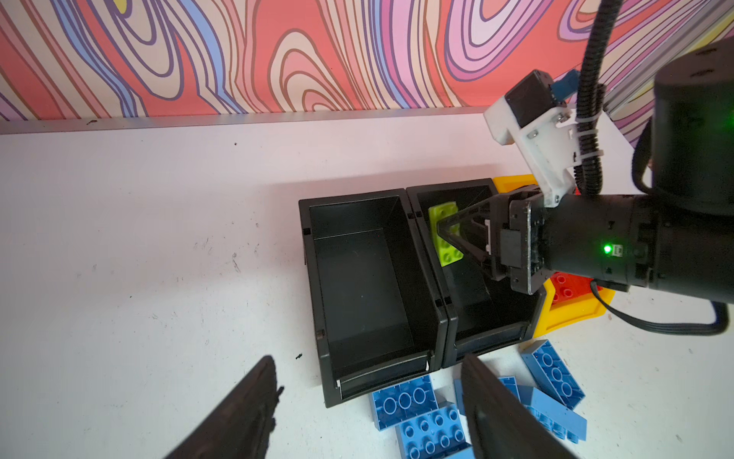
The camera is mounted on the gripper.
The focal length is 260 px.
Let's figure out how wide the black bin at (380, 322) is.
12.0 cm
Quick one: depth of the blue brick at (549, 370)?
30.1 cm
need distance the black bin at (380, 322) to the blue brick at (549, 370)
20.4 cm
